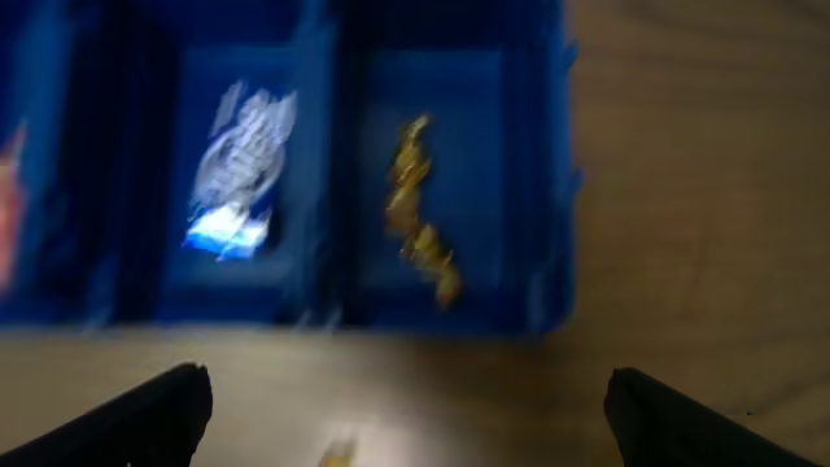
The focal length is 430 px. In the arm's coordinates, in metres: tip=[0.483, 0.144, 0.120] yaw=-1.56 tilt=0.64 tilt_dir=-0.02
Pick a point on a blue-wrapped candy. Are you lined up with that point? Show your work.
Blue-wrapped candy: pixel (240, 164)
Where the gripper would land, going straight down: (409, 333)
Offset right in the image ≈ -0.075 m
Offset up in the image ≈ 0.071 m
Image right, in the arm's axes = (cos(yaw), sin(yaw)) = (cos(-1.56), sin(-1.56)) = (0.011, -1.000)
Image up, in the arm's axes = (-sin(yaw), cos(yaw)) = (1.000, 0.011)
Move = offset right * image right + offset up * image up = -0.075 * (0.011, -1.000) + 0.071 * (1.000, 0.011) = (0.070, 0.076) m
New position = tip + move = (0.483, 0.144) + (0.070, 0.076) = (0.553, 0.220) m
Length of the move = sqrt(0.070^2 + 0.076^2) = 0.103 m
Lined up (within 0.02 m)? 0.103 >= 0.02, so no
